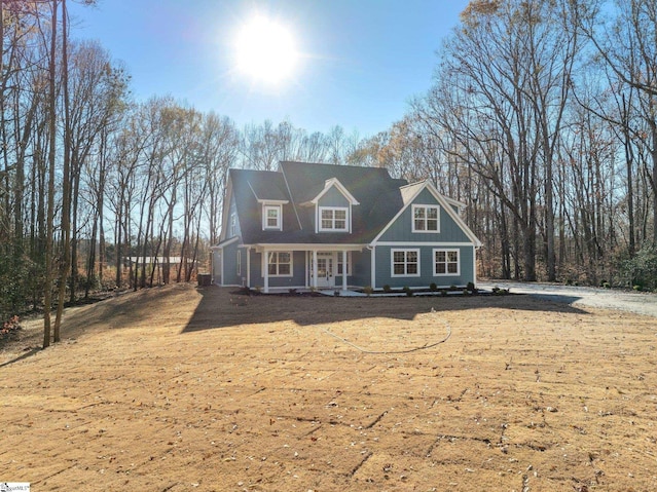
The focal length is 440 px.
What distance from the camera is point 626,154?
1059 inches

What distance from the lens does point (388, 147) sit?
37398mm

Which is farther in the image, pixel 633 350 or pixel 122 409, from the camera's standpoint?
pixel 633 350

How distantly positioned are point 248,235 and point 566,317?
14337 millimetres

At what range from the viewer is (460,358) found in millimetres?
7115

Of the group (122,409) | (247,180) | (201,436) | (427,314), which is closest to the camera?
(201,436)

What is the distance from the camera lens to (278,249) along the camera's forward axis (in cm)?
2057

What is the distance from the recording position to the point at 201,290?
22.8 m

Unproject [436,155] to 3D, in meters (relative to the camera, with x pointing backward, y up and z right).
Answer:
(-36.80, 7.65, 9.12)

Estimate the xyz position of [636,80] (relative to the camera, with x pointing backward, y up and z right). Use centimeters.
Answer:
(-2304, 876, 1631)

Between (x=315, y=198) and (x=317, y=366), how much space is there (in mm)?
15592

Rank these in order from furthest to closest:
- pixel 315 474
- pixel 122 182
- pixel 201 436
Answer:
pixel 122 182
pixel 201 436
pixel 315 474

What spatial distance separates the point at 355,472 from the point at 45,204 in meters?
26.0

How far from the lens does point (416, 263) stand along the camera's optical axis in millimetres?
21667

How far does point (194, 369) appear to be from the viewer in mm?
7034

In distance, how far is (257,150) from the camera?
130ft

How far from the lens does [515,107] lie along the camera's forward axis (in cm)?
2958

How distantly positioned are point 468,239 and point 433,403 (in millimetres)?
18817

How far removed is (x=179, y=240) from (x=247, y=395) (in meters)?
51.6

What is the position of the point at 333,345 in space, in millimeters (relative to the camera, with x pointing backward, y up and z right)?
(-8579, -1960, 102)

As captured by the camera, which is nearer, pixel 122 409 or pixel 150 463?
pixel 150 463

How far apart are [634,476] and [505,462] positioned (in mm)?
931
